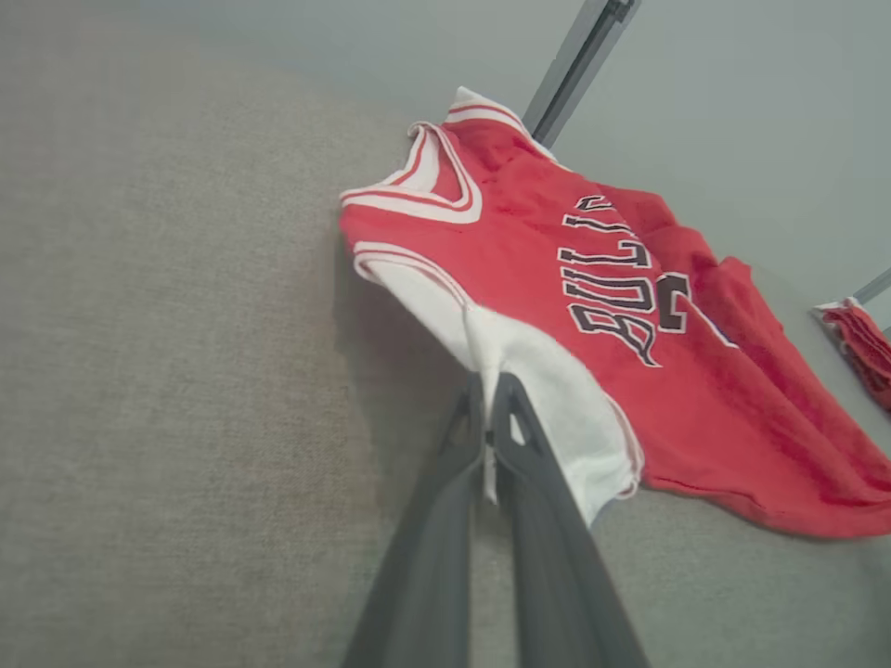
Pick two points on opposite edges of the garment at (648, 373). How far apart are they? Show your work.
Physical span ≈ 34.8 cm
Opposite edges: (409, 158), (830, 536)
Apparent span = √((830 - 409)² + (536 - 158)²) = 566 px
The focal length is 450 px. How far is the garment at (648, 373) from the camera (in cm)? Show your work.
Depth = focal length · physical span / apparent span = 450 · 34.8 / 566 = 27.7 cm
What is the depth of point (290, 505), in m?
0.14
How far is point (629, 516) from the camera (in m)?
0.21
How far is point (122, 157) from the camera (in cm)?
19.4
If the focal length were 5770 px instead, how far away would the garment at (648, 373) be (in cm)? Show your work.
Depth = focal length · physical span / apparent span = 5770 · 34.8 / 566 = 354.8 cm
